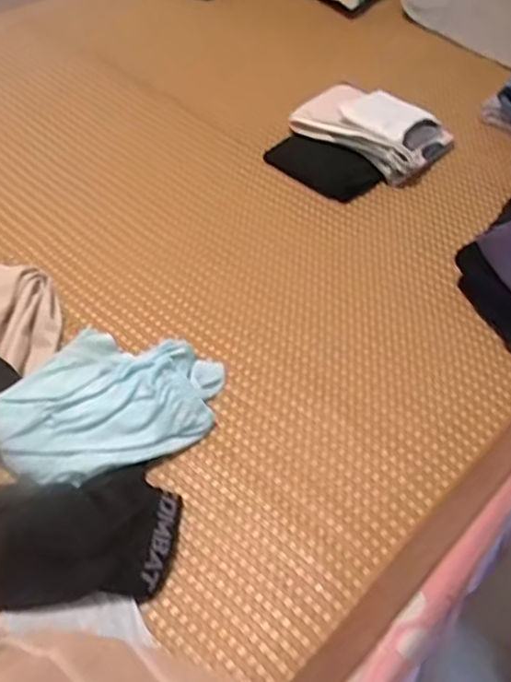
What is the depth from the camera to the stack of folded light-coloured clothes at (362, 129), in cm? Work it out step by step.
Edges: (313, 97), (434, 163)
Real size across the view ~ 29.4 cm
Size in pixels = sqrt((434 - 313)**2 + (163 - 97)**2) = 138 px
Focal length ~ 600 px
Distance from the camera = focal length * real size / size in pixels = 600 * 29.4 / 138 = 127.8 cm
